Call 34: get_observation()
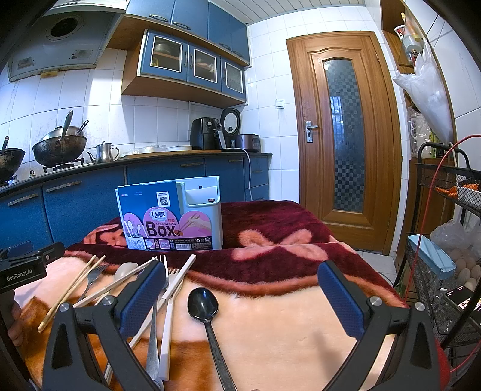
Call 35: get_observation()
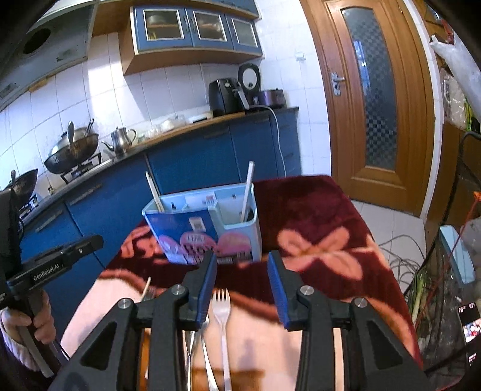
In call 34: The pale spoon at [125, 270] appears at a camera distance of twenty-one centimetres.
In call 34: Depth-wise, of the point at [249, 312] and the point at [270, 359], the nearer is the point at [270, 359].
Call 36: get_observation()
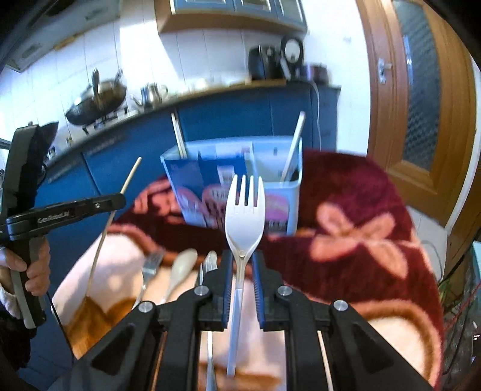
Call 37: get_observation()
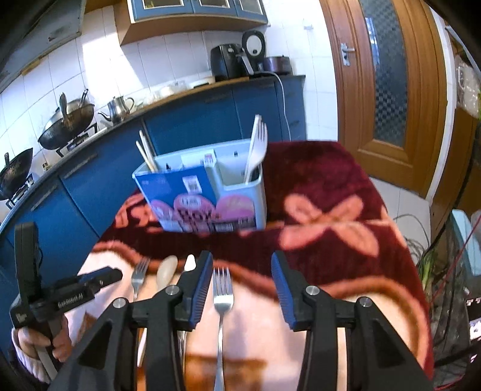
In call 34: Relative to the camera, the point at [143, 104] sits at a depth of one hundred seven centimetres.
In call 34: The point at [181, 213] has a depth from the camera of twenty-seven centimetres.
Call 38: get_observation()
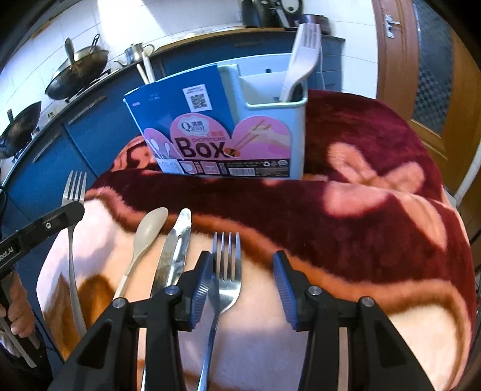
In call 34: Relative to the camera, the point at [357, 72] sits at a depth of ninety-two centimetres.
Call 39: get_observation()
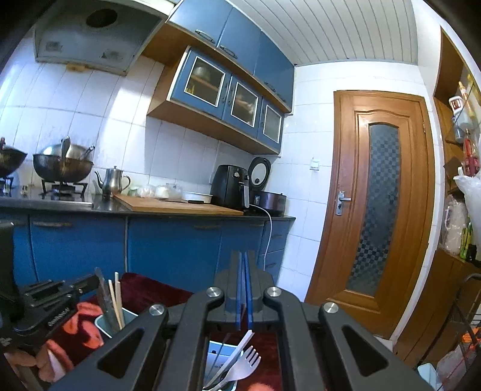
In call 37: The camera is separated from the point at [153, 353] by four centimetres.
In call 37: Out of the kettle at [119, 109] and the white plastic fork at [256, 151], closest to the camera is the white plastic fork.
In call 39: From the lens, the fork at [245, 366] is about fifteen centimetres away.
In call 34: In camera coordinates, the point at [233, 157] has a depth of one hundred twenty centimetres.
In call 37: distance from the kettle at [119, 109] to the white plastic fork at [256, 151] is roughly ninety-nine centimetres
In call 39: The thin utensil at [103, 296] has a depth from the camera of seventeen centimetres.
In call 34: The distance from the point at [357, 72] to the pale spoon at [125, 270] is one hundred seventy-four centimetres.
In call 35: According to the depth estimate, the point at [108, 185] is fifty-six centimetres from the camera.
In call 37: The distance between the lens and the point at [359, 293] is sixteen centimetres.
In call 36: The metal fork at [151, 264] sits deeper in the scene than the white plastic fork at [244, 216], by nine centimetres.
